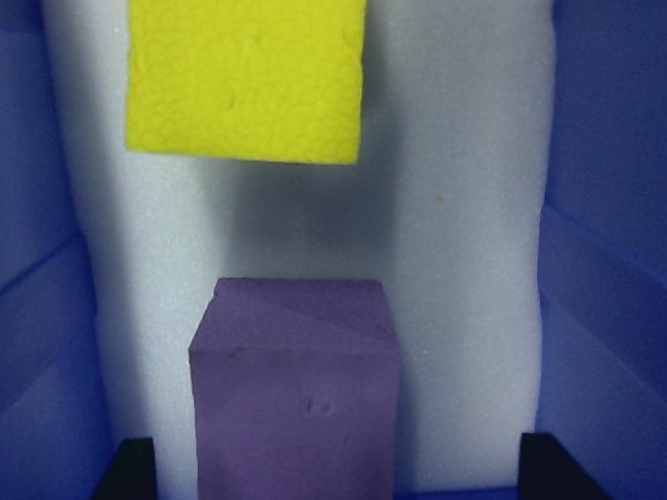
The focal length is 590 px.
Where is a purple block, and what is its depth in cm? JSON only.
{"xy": [297, 402], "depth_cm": 17.1}
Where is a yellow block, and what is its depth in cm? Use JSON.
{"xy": [247, 41], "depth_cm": 14.5}
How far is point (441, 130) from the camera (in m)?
0.212
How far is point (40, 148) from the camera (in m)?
0.202
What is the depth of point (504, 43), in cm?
20.2
